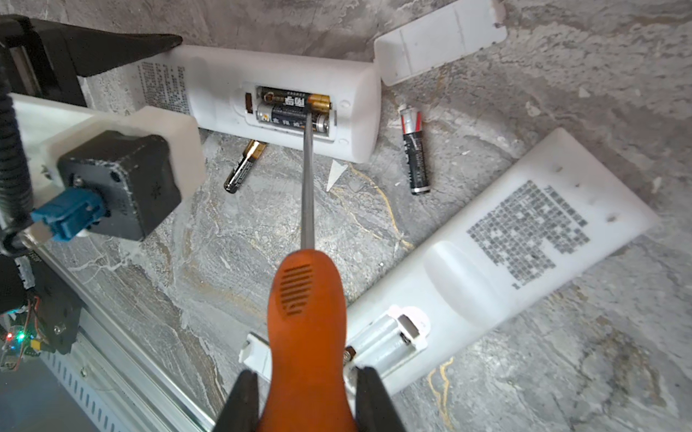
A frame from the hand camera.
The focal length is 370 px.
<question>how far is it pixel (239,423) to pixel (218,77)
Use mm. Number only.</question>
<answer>180</answer>
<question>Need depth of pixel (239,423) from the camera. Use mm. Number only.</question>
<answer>75</answer>
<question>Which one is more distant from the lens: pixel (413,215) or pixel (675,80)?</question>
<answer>pixel (413,215)</answer>
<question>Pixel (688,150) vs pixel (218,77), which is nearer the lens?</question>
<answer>pixel (688,150)</answer>
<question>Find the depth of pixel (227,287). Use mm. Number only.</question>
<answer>272</answer>
